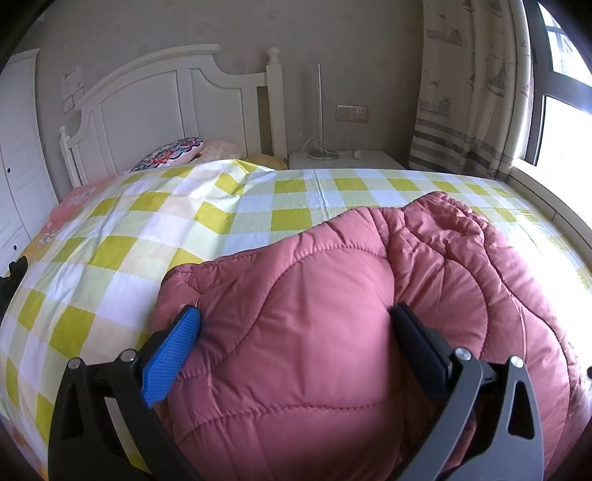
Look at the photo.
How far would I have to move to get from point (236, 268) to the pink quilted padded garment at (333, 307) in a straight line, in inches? 2.4
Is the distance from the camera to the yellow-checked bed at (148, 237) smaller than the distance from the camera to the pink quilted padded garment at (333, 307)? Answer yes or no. No.
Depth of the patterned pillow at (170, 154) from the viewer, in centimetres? 80.7
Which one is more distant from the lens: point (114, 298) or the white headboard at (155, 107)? white headboard at (155, 107)
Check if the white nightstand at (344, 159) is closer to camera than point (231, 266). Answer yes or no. No.
